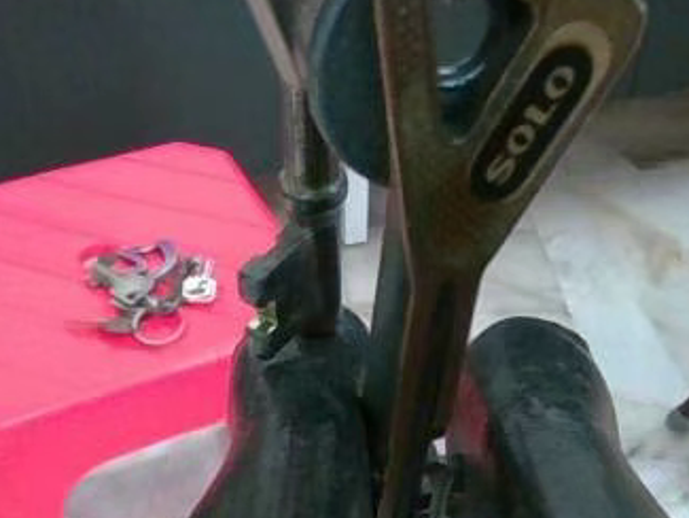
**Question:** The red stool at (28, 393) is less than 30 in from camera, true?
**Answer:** yes

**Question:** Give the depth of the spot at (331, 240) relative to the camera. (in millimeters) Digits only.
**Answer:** 87

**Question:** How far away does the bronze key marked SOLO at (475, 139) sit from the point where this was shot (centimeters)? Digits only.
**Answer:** 6.6

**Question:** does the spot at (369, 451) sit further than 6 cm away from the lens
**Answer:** yes

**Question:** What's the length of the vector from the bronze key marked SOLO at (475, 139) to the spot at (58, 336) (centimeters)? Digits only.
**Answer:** 54.8

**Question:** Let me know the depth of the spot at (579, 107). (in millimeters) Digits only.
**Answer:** 67

